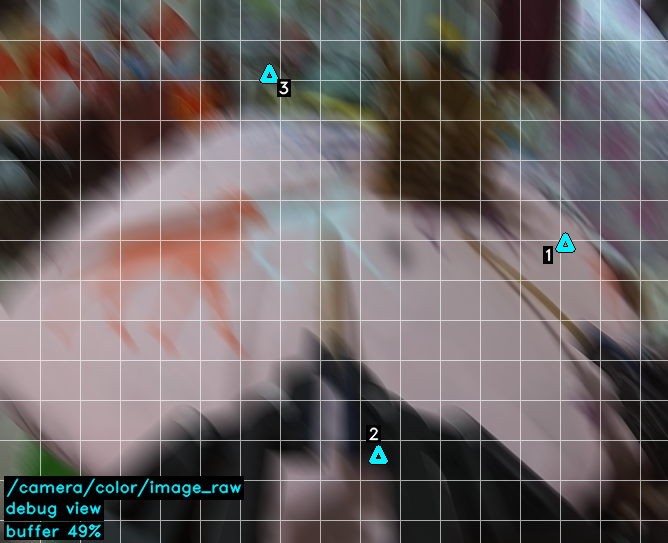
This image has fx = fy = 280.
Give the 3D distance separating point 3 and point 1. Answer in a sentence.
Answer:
I get 220.9 cm.
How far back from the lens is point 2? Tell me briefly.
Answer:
About 6.3 cm from the camera.
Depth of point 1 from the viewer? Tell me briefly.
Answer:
About 32.6 cm from the camera.
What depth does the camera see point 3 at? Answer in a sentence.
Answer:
Its depth is about 169.6 cm.
